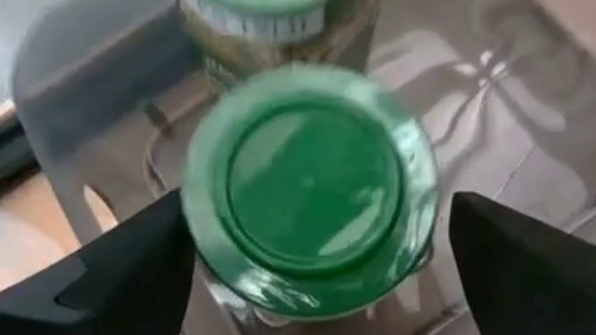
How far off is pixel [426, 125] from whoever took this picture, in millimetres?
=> 216 mm
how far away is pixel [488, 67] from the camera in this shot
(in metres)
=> 0.222 m
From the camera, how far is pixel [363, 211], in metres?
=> 0.090 m
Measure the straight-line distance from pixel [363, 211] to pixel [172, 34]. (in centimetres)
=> 14.6 cm
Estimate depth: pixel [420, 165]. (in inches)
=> 3.6 in
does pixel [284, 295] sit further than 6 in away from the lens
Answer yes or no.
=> No
